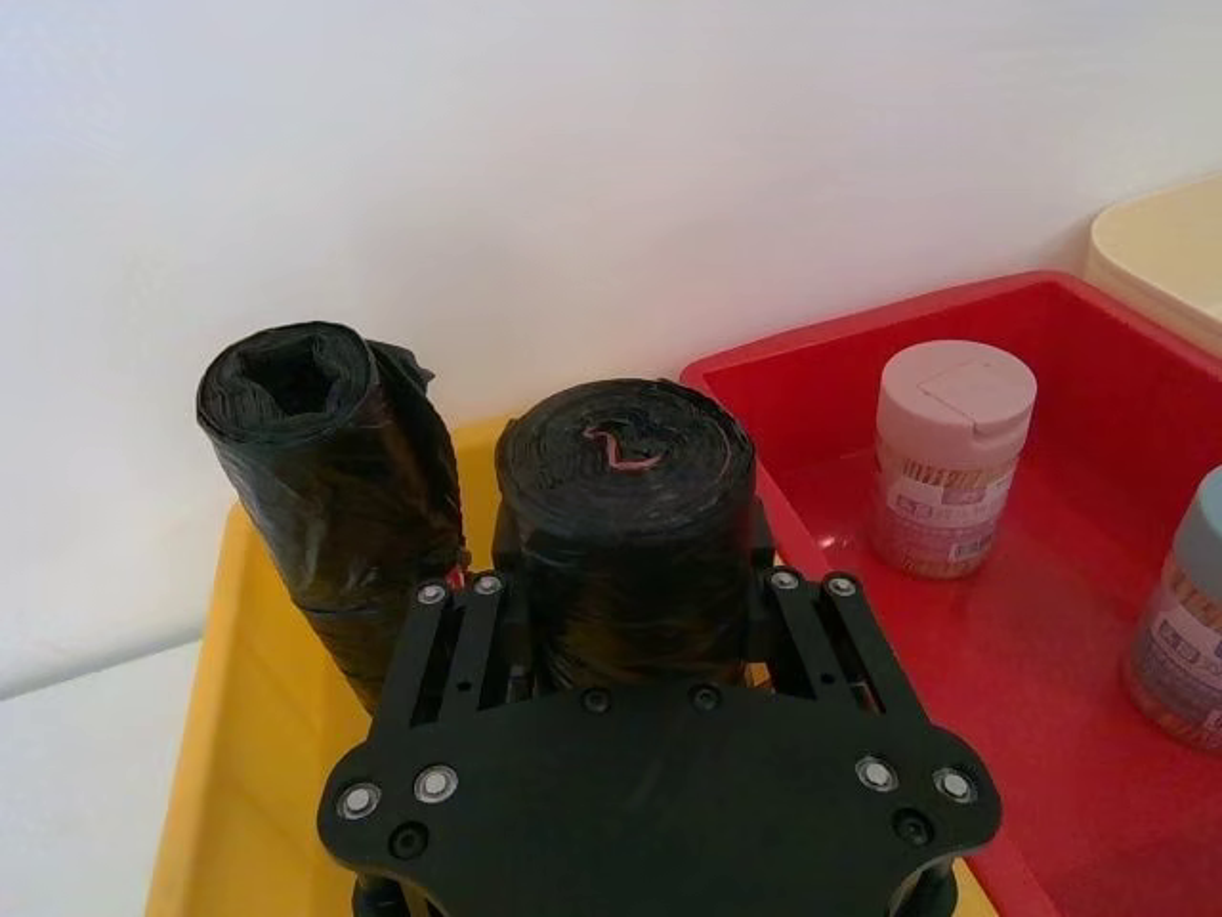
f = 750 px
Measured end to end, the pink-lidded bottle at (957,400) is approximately 9 cm.
